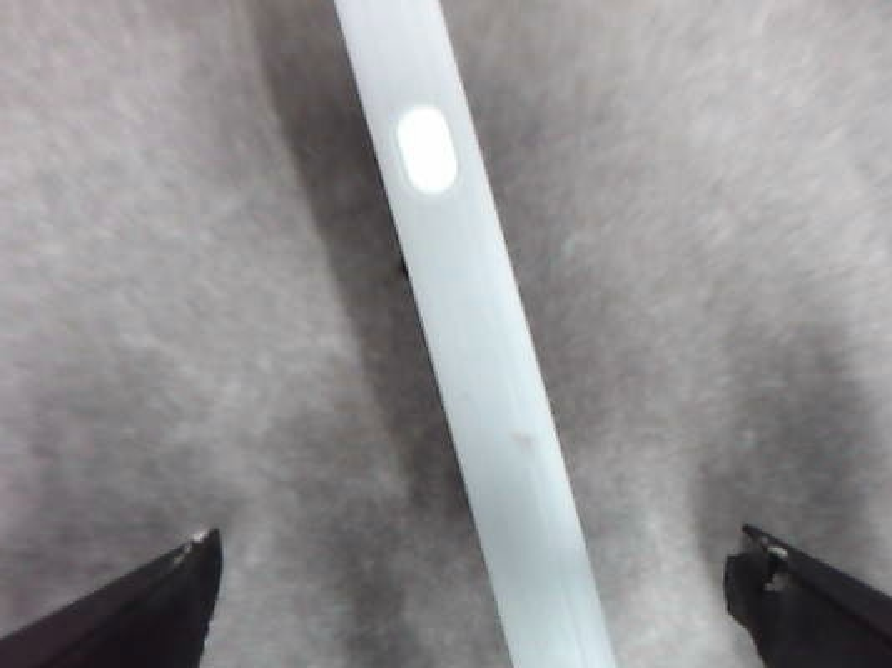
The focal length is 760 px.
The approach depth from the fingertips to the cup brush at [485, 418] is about 2.6 centimeters.
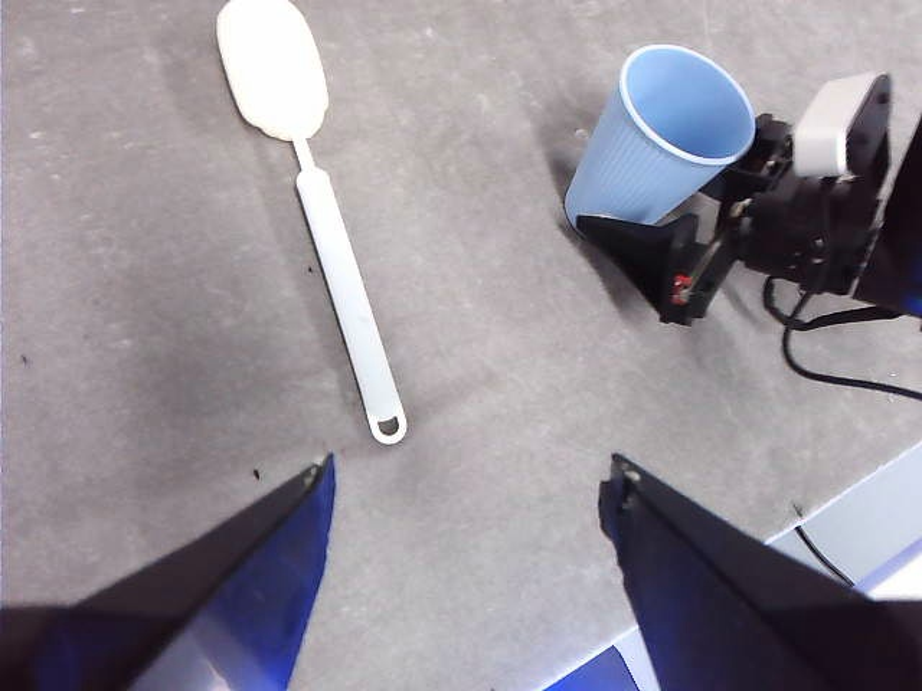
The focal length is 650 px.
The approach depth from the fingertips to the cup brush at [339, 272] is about 25.2 centimeters.
